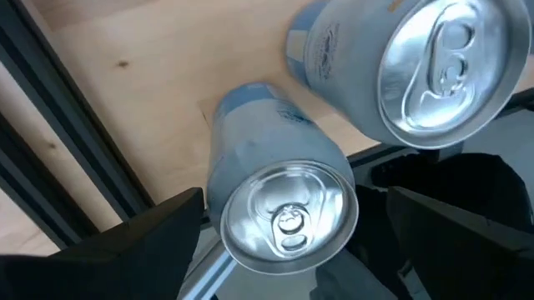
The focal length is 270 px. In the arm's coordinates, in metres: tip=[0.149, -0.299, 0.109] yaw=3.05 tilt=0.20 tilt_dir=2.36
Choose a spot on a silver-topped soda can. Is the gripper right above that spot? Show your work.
Silver-topped soda can: pixel (282, 202)
Where the gripper would land: (294, 200)
Offset right in the picture ~ -0.005 m
Offset up in the picture ~ 0.002 m
Picture right, in the arm's axes = (cos(yaw), sin(yaw)) = (cos(3.05), sin(3.05)) = (-0.996, 0.091)
Picture up, in the arm's axes = (-sin(yaw), cos(yaw)) = (-0.091, -0.996)
Move = offset right * picture right + offset up * picture up = -0.005 * (-0.996, 0.091) + 0.002 * (-0.091, -0.996) = (0.005, -0.002) m
Goal = tip + move = (0.149, -0.299) + (0.005, -0.002) = (0.154, -0.301) m
Length of the move = sqrt(0.005**2 + (-0.002)**2) = 0.005 m
Lined up (within 0.02 m)? 0.005 < 0.02, so yes
